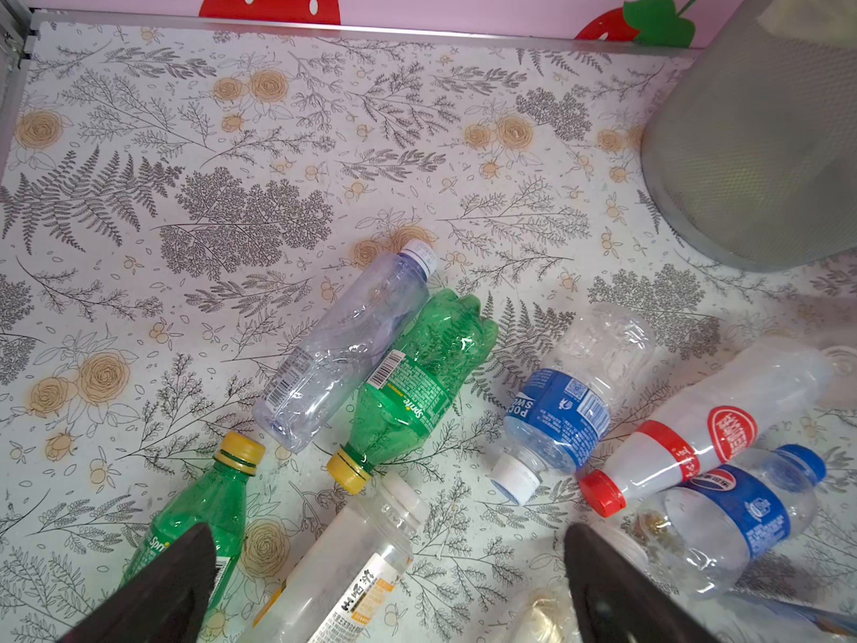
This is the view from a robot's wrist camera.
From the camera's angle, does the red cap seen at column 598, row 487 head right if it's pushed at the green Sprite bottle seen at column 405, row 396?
No.
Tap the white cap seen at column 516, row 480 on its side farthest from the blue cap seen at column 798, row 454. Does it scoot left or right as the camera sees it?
Right.
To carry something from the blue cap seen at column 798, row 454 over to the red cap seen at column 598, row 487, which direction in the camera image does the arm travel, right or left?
Left.
